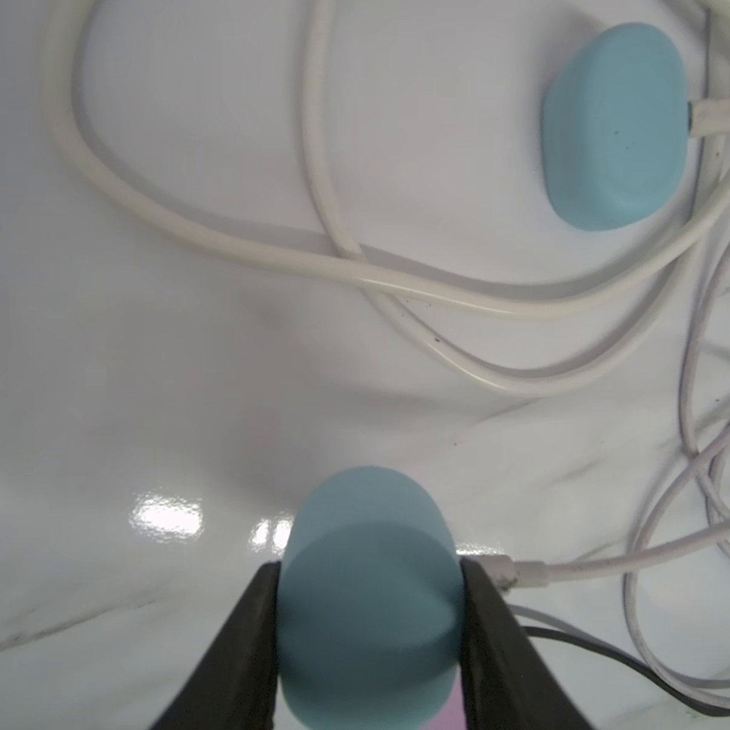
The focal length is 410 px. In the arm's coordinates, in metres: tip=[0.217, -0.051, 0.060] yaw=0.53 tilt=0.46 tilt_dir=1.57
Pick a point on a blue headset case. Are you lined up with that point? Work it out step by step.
Blue headset case: pixel (366, 613)
Going straight down, the gripper lands at: (373, 587)
Offset right in the picture ≈ -0.006 m
Offset up in the picture ≈ 0.009 m (measured in the arm's xy plane; from this camera angle, the point appears below the landing spot)
Picture right, in the arm's axes = (cos(yaw), sin(yaw)) = (cos(0.53), sin(0.53)) = (0.863, 0.506)
Picture up, in the arm's axes = (-sin(yaw), cos(yaw)) = (-0.506, 0.863)
Move = offset right × picture right + offset up × picture up = -0.006 × (0.863, 0.506) + 0.009 × (-0.506, 0.863) = (-0.010, 0.005) m
Target = tip + move = (0.217, -0.051) + (-0.010, 0.005) = (0.207, -0.046) m
Distance to move = √((-0.010)² + 0.005²) = 0.011 m
Lined up (within 0.02 m)? 0.011 < 0.02, so yes
